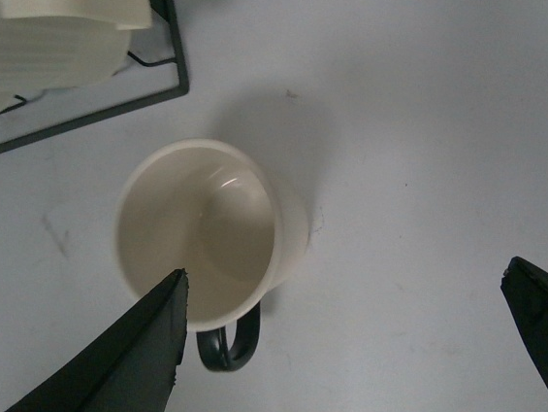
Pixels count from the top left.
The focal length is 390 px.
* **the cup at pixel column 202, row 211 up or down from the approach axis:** Down.
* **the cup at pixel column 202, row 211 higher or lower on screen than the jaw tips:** Higher.
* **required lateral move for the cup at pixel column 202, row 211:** Left.
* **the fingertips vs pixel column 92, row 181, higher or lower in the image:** Lower.
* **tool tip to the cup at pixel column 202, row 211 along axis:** 15.9 centimetres.
